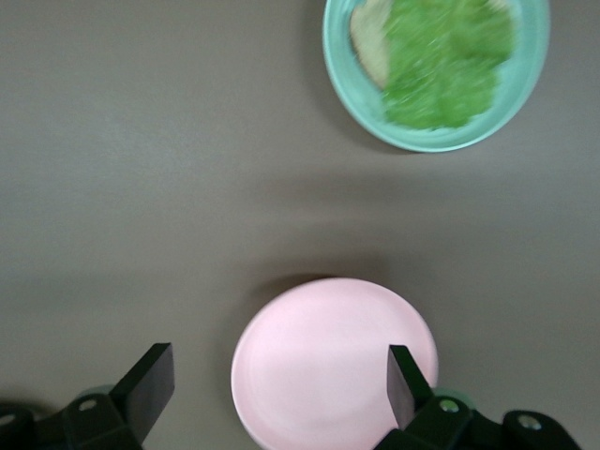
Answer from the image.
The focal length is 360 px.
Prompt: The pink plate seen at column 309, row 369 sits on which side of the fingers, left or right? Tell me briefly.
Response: Right, I think.

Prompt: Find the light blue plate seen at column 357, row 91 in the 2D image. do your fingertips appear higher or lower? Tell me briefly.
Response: In the 2D image, the fingertips appear lower than the light blue plate seen at column 357, row 91.

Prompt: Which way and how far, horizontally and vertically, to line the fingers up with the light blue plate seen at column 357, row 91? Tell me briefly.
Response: 2.3 in right and 6.7 in up, roughly.

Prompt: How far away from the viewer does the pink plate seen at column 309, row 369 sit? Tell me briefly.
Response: Looks like 14.5 in.

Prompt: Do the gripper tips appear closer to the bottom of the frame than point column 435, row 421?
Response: No.

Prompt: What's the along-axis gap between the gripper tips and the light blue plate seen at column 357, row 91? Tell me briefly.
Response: Still 7.0 in.

